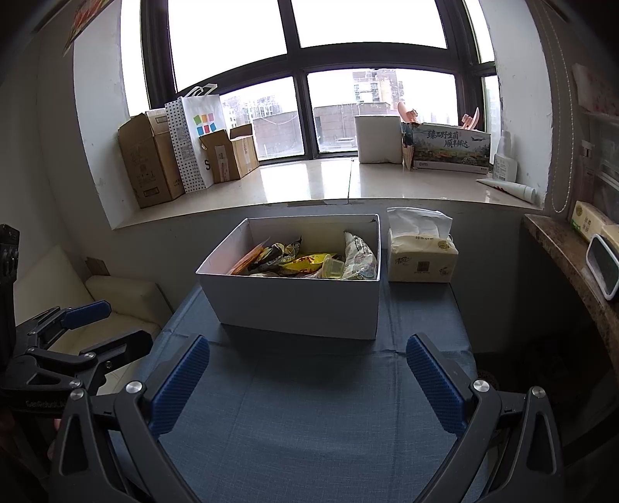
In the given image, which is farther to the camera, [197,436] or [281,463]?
[197,436]

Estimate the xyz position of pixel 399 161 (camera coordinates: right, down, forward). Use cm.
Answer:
(33.5, -38.0, 74.1)

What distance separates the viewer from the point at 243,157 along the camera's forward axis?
34.07 inches

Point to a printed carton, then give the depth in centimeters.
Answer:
[448, 149], 60.9 centimeters

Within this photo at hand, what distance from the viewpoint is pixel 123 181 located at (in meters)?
0.75

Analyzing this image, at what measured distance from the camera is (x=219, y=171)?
0.84 metres

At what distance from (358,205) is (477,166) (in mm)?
535

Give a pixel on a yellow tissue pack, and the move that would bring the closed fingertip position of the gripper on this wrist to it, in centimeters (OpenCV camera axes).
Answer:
[421,259], offset (21.2, -5.2, 27.2)

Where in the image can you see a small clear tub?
[333, 268]

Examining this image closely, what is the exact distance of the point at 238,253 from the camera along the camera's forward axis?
1.609 ft

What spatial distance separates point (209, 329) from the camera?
0.42m

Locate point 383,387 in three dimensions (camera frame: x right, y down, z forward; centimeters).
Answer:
(10.6, 16.2, 28.1)

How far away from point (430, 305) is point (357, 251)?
167 mm

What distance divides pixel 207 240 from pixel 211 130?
1.818ft

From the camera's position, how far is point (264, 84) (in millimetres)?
819

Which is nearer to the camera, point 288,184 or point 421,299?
point 421,299

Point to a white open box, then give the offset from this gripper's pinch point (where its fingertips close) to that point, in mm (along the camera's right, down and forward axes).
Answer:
[293,302], offset (-18, 13, 209)

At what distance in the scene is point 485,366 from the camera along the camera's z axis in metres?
0.72

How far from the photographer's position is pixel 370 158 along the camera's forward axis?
76.8 cm

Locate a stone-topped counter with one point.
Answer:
(569,252)

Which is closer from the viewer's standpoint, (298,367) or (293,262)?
(298,367)

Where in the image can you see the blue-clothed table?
(309, 417)

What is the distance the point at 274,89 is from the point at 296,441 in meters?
1.17
